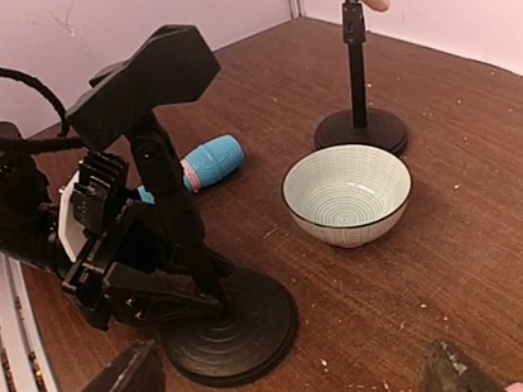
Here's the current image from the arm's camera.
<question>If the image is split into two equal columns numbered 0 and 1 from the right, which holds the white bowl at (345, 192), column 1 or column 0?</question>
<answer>column 0</answer>
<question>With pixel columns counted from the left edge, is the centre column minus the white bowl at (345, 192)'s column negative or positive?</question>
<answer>negative</answer>
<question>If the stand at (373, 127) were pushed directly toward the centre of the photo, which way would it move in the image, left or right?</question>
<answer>left</answer>
